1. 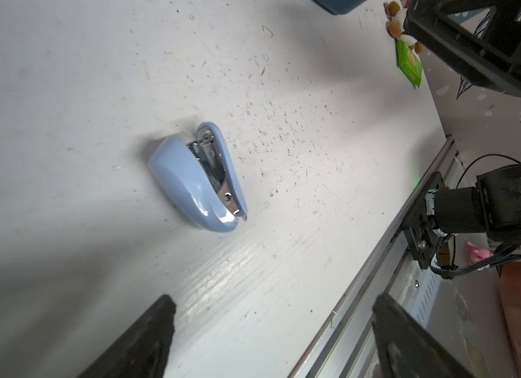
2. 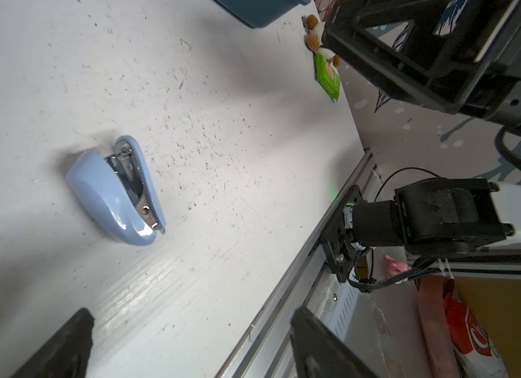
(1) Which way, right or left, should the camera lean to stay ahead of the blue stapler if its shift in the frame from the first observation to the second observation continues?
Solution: left
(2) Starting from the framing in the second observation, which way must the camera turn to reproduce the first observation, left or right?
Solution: left
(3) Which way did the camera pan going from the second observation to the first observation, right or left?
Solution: left
